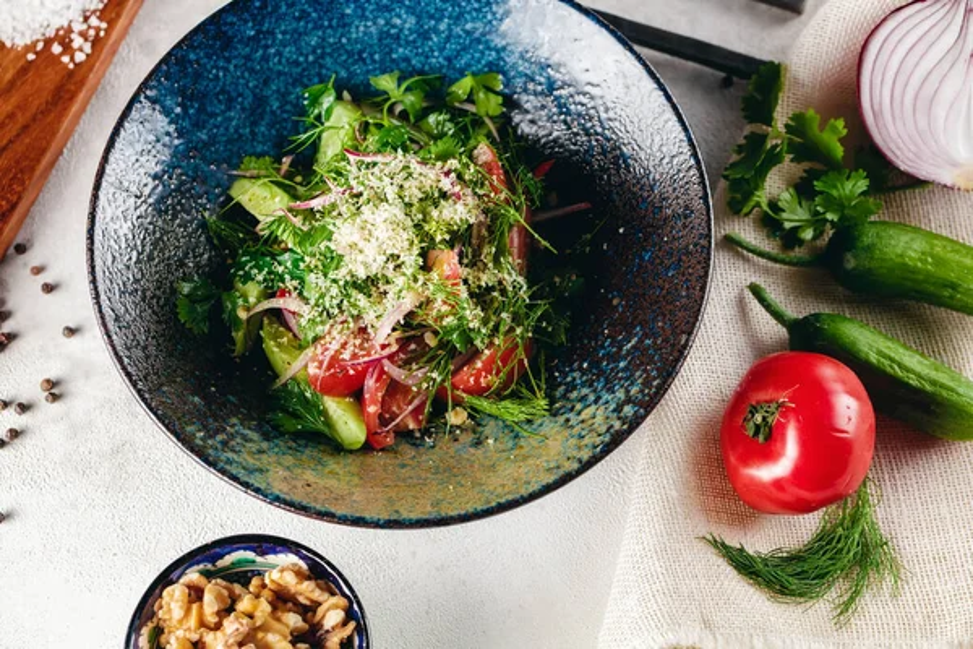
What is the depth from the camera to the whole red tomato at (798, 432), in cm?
64.2
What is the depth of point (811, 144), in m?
0.681
